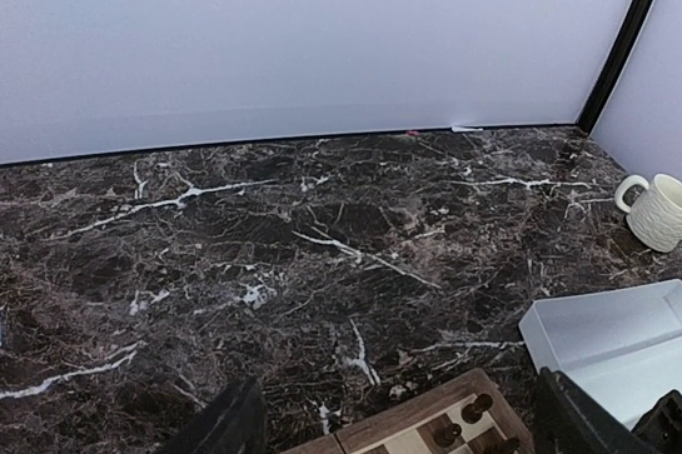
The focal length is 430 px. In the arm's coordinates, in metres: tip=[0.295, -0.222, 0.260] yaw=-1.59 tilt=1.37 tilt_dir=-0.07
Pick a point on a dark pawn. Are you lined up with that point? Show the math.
Dark pawn: pixel (471, 414)
Going straight down, the gripper lands: below the picture
Error right in the picture ≈ 0.111 m
Error up in the picture ≈ 0.087 m
Picture right, in the arm's axes = (cos(yaw), sin(yaw)) = (cos(-1.59), sin(-1.59)) = (-0.019, -1.000)
Picture up, in the arm's axes = (-sin(yaw), cos(yaw)) = (1.000, -0.019)
Move = error right × picture right + error up × picture up = 0.111 × (-0.019, -1.000) + 0.087 × (1.000, -0.019) = (0.085, -0.113) m
Target = tip + move = (0.295, -0.222) + (0.085, -0.113) = (0.380, -0.335) m
Distance to move = √(0.085² + (-0.113)²) = 0.141 m
Lined up (within 0.02 m)? 0.141 ≥ 0.02, so no
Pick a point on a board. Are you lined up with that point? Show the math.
Board: pixel (393, 440)
Going straight down, the gripper lands: below the picture
Error right in the picture ≈ 0.050 m
Error up in the picture ≈ 0.065 m
Picture right, in the arm's axes = (cos(yaw), sin(yaw)) = (cos(-1.59), sin(-1.59)) = (-0.019, -1.000)
Picture up, in the arm's axes = (-sin(yaw), cos(yaw)) = (1.000, -0.019)
Move = error right × picture right + error up × picture up = 0.050 × (-0.019, -1.000) + 0.065 × (1.000, -0.019) = (0.064, -0.051) m
Target = tip + move = (0.295, -0.222) + (0.064, -0.051) = (0.359, -0.273) m
Distance to move = √(0.064² + (-0.051)²) = 0.082 m
Lined up (within 0.02 m)? 0.082 ≥ 0.02, so no
